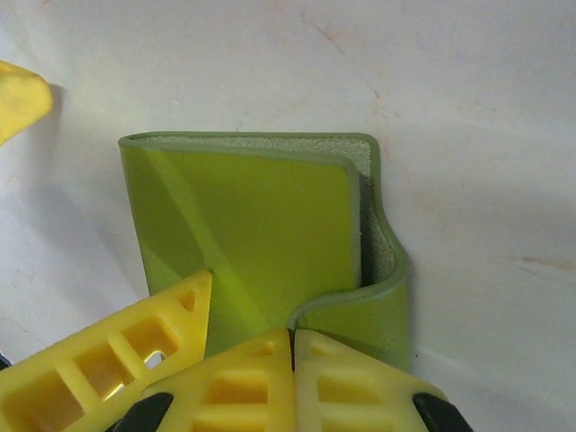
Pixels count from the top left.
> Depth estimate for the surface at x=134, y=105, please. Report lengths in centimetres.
12.6cm
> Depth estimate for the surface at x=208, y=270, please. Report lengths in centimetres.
11.0cm
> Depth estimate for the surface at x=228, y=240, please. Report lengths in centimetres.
10.2cm
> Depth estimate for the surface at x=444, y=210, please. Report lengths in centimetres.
8.4cm
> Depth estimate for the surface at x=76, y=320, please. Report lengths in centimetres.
20.3cm
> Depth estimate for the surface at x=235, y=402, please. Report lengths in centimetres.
7.5cm
